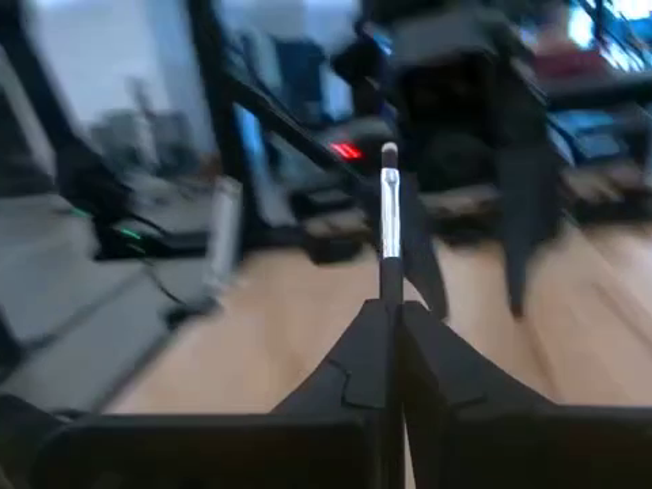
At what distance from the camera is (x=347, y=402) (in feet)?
0.198

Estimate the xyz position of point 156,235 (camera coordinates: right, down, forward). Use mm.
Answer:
(-265, -14, 706)

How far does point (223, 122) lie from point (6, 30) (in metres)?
0.316

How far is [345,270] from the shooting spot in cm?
52.3

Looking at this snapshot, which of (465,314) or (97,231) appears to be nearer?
(465,314)

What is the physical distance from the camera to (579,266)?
0.436m

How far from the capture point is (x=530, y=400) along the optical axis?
0.199 ft

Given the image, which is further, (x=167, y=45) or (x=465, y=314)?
(x=167, y=45)

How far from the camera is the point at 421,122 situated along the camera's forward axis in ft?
0.732

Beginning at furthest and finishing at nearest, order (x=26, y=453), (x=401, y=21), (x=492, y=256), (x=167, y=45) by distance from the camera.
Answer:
(x=167, y=45), (x=492, y=256), (x=26, y=453), (x=401, y=21)

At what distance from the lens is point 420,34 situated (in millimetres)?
210

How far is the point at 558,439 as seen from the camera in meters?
0.037

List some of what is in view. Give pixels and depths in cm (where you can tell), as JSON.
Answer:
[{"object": "shaft", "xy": [390, 294], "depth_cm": 10.5}, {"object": "thin dark makeup brush", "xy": [390, 216]}]

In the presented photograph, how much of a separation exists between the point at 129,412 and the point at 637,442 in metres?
0.376

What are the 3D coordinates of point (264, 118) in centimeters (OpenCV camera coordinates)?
(-7.9, -16.1, 57.3)

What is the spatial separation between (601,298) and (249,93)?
45.2 centimetres

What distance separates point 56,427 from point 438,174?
1.056 feet

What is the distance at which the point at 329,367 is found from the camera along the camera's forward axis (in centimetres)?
7.1
